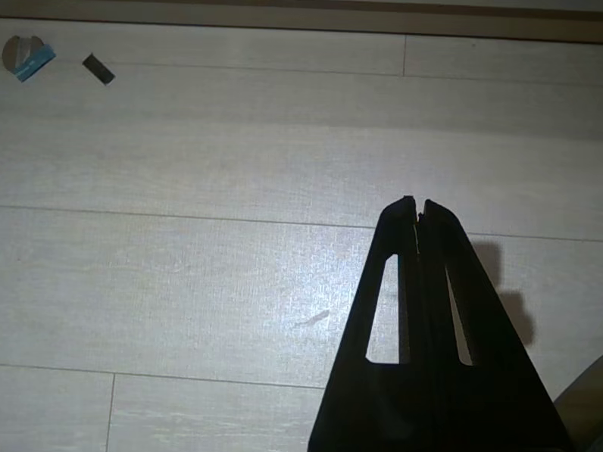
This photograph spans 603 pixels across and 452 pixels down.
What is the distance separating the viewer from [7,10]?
69.4 centimetres

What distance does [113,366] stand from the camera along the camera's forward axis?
645 mm

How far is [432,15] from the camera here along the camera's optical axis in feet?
1.861

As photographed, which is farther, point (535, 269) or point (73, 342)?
point (73, 342)

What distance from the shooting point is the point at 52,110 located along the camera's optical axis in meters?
0.696

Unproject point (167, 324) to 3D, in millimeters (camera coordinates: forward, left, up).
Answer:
(638, 162, -122)

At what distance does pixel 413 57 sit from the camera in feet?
2.031

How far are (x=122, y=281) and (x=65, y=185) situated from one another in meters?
0.147

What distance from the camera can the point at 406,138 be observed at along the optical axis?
611mm

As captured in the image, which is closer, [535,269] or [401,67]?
[535,269]

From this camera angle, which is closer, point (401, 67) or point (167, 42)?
point (401, 67)

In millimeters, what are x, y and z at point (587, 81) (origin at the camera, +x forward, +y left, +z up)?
(577, -359, 184)

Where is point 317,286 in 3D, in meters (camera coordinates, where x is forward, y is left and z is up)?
(0.610, -0.021, -0.074)

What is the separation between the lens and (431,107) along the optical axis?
609 mm

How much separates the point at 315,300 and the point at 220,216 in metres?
0.159

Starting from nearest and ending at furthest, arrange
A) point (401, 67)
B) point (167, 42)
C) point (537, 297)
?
point (537, 297)
point (401, 67)
point (167, 42)

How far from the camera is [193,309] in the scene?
0.635 metres

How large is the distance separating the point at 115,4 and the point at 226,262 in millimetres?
341

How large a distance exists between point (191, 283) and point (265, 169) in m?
0.169

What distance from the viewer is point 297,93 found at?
641mm

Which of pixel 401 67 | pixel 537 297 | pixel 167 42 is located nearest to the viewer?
pixel 537 297

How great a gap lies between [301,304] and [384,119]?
0.254 metres

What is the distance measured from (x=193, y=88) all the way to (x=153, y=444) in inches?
17.65
